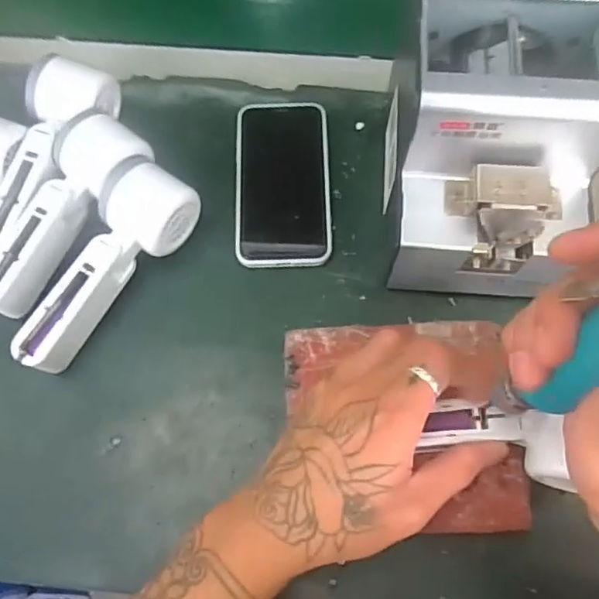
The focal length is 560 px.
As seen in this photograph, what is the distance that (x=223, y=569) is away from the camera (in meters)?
0.281

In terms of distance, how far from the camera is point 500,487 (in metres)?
0.341

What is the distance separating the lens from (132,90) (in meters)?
0.480

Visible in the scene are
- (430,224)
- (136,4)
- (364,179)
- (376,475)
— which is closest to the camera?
(376,475)

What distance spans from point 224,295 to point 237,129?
0.146 meters

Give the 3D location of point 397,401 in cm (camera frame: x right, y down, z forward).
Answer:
(4.8, 5.0, 27.8)

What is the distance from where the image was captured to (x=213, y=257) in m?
0.432

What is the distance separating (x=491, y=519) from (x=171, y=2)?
2.193 feet

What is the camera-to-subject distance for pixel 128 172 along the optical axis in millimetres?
401

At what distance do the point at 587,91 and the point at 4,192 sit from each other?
0.395 meters

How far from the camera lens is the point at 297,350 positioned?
372 mm

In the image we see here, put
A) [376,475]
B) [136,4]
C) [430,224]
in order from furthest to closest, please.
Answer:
[136,4] → [430,224] → [376,475]

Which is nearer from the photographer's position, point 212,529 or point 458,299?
point 212,529

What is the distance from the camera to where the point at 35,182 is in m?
0.419

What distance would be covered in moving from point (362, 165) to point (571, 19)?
0.579 ft

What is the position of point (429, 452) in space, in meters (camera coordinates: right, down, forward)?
(0.071, 0.084, 0.308)

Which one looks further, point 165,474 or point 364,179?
point 364,179

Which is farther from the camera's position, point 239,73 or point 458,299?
point 239,73

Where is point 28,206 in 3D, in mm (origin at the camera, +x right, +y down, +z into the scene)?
(-199, -69, 412)

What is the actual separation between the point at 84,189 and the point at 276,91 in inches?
7.18

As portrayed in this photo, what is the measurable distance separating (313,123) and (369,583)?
0.348 m

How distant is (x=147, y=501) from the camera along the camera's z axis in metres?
0.377

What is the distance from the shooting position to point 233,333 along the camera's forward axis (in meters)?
0.418
